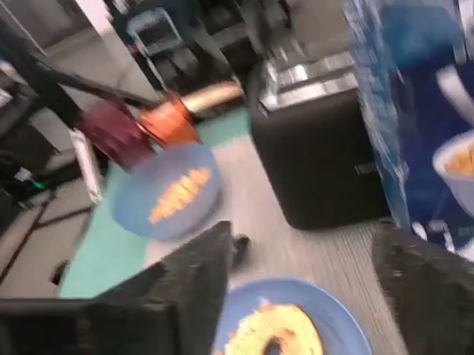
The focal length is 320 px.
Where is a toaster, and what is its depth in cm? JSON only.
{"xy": [308, 132], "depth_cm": 28.7}
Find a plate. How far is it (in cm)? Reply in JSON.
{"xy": [341, 334], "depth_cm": 29.1}
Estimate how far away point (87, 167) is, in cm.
65.7
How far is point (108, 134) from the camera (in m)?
0.54
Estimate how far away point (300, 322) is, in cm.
30.0
